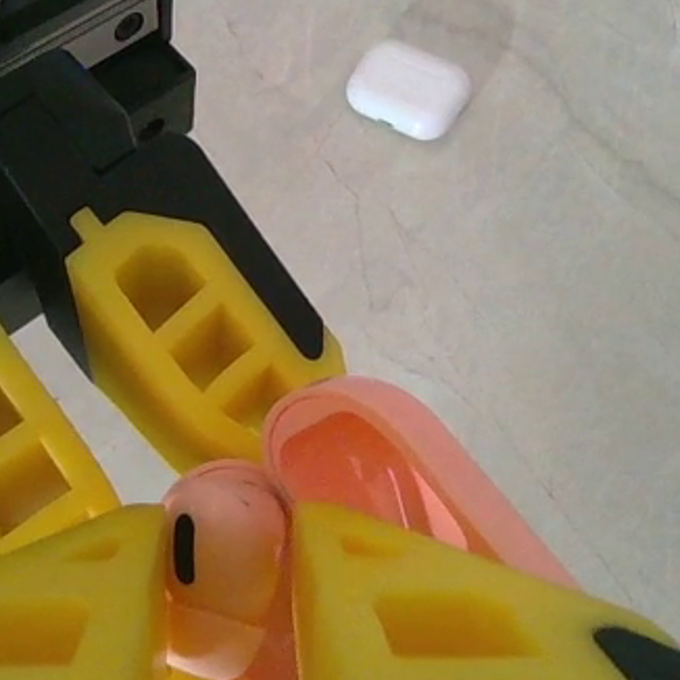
Q1. Along the gripper's forward direction, how far do the fingertips have left to the small white case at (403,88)? A rough figure will do.
A1. 0.34 metres

Q2. Tell me the sideways offset of the small white case relative to the end effector. A rough figure will do.
A2. 0.09 metres right

